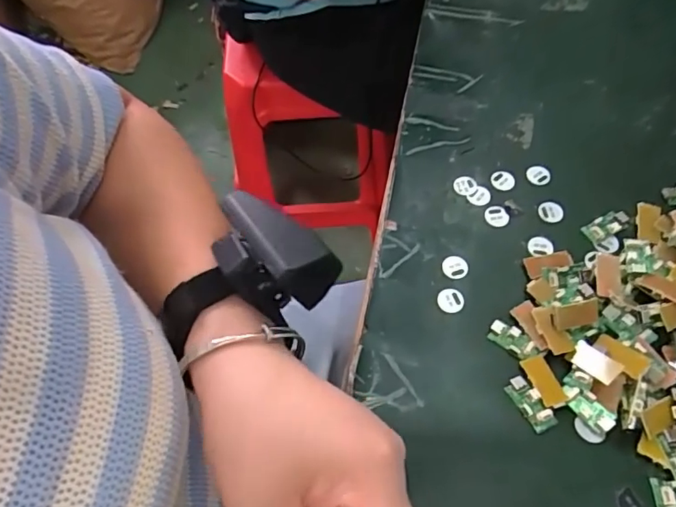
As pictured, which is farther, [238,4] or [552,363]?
[238,4]

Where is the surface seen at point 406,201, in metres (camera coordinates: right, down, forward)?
(0.050, -0.038, 0.380)

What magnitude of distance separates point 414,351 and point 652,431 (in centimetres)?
13.7

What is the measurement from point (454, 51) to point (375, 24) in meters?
0.33

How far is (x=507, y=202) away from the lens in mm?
381

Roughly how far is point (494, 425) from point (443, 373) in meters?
0.04

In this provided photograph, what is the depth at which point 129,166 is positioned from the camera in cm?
30.2

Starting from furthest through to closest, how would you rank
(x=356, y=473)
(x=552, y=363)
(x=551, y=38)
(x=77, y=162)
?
1. (x=551, y=38)
2. (x=552, y=363)
3. (x=77, y=162)
4. (x=356, y=473)

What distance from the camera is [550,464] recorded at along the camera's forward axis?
286mm

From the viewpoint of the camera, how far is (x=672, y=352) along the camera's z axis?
12.59 inches

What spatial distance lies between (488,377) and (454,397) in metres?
0.02

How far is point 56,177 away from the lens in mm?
260

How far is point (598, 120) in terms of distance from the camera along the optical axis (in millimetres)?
426

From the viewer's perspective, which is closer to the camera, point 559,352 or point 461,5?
point 559,352

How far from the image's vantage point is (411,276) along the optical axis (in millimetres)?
352

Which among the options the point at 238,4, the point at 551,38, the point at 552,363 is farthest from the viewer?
the point at 238,4

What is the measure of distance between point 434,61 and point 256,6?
376 millimetres

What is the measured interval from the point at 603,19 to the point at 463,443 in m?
0.43

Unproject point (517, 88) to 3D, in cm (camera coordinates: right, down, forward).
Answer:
(15.0, -13.8, 43.9)

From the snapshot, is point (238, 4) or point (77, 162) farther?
point (238, 4)

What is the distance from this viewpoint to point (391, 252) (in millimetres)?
361

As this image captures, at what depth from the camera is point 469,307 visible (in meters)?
0.34

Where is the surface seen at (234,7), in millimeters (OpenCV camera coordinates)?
(-152, -360, 768)
